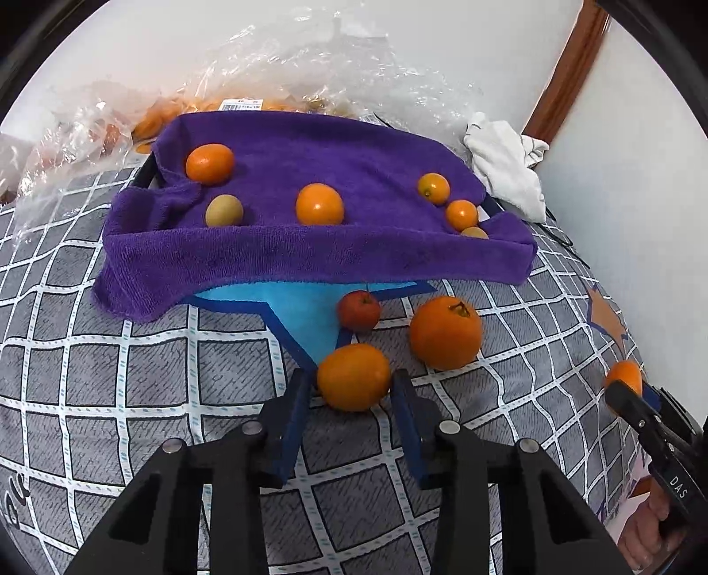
Input: If this photo were mirrored horizontally, which would appear on the right, the small red fruit @ [359, 311] or the yellowish fruit @ [224, 211]?
Output: the yellowish fruit
Input: If the left half of the photo were blacked out, could you still see the yellowish fruit @ [224, 211]?
Output: no
